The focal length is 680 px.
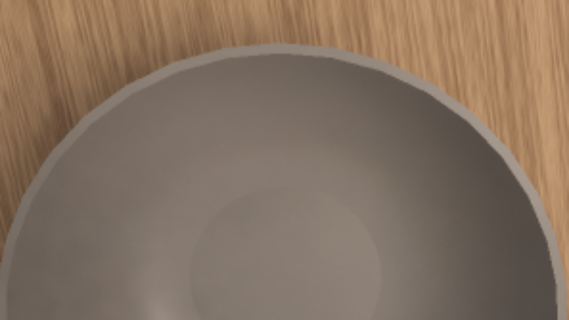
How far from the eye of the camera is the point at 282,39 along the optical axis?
0.837ft

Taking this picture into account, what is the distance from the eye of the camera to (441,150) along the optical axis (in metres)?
0.230

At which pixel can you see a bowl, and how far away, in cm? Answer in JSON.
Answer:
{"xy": [282, 290], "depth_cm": 26.7}

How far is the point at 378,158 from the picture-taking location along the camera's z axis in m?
0.248

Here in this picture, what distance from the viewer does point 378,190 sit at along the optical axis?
10.13 inches
